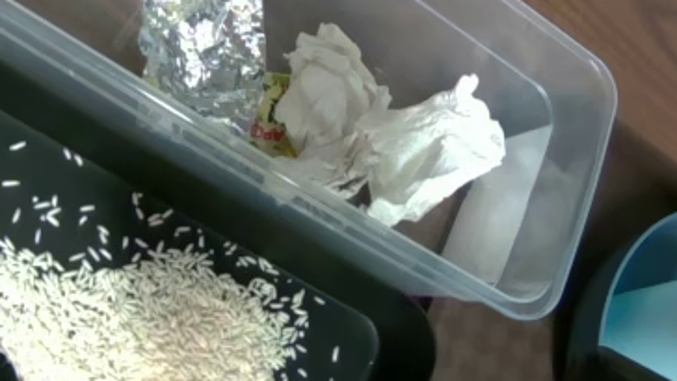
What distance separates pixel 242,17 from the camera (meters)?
0.282 m
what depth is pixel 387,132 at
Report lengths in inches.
11.2 in
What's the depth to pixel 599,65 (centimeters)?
28.6 cm
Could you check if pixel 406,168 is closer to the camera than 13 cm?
no
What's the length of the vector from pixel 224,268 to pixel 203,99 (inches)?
3.3 in
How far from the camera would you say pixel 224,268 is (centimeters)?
29.4 cm
